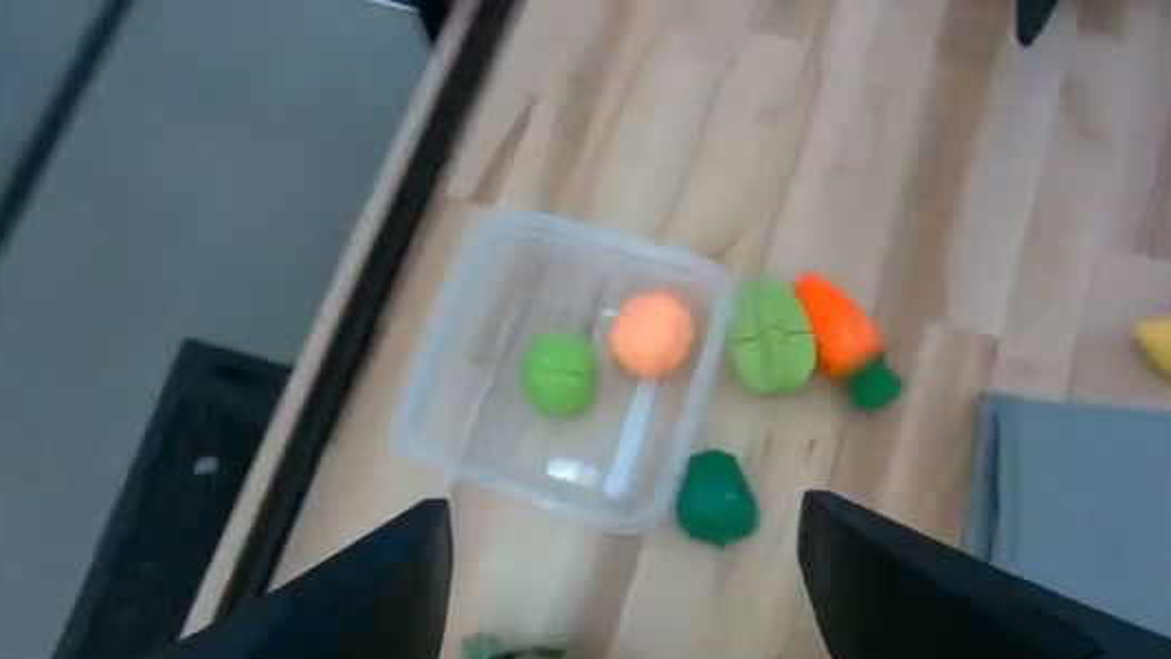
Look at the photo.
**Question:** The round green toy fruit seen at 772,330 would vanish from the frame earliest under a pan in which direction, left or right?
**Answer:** left

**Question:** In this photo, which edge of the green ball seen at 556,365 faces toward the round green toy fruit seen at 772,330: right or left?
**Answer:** right

